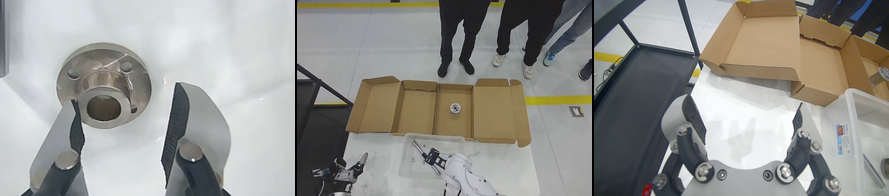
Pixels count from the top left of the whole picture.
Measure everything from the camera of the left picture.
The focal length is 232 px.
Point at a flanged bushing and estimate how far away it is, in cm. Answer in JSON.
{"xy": [103, 92], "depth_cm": 12.1}
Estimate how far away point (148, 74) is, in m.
0.146
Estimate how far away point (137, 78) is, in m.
0.133
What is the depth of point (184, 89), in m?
0.112
